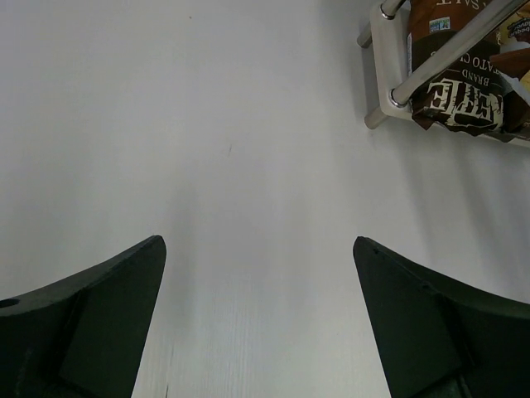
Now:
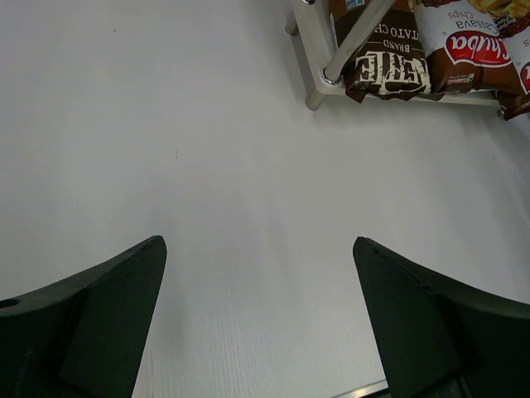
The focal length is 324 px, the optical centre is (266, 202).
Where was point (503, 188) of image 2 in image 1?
out of view
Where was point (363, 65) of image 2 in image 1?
[437, 92]
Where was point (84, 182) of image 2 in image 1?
[137, 161]
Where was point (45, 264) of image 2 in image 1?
[89, 235]
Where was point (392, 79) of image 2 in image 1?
[463, 111]
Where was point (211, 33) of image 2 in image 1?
[283, 33]
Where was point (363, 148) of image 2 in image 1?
[415, 176]
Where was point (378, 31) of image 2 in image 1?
[460, 59]
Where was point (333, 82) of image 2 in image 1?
[399, 105]
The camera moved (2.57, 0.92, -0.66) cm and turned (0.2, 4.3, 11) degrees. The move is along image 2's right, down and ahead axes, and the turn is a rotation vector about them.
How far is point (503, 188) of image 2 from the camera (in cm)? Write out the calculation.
In image 1: out of view, so can't triangulate
Estimated depth ≈ 59.3 cm
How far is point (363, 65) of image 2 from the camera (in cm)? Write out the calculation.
In image 1: (437, 92)
Lens distortion: small
With the camera's turn undone = (437, 92) rotated by (-0.2, -4.3, -11) degrees = (384, 70)
Parallax in x = 384 - 363 = 21 px
Pixels from centre = 384 - 266 = 118 px
Depth = (focal length × move right - pixels from centre × move ahead) / parallax = (324 × 2.57 - 118 × (-0.66)) / 21 = (832.68 - (-77.88)) / 21 = 910.56 / 21 = 43.4 cm
